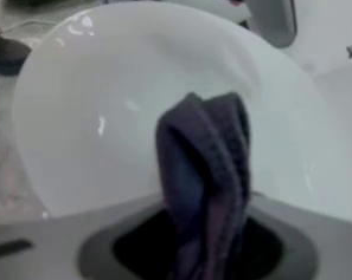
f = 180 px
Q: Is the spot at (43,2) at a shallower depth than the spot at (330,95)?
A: no
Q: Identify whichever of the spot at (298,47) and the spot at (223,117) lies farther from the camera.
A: spot at (298,47)
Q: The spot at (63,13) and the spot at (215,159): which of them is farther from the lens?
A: spot at (63,13)
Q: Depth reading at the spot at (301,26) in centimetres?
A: 68.4
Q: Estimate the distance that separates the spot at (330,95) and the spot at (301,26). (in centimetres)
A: 68.3
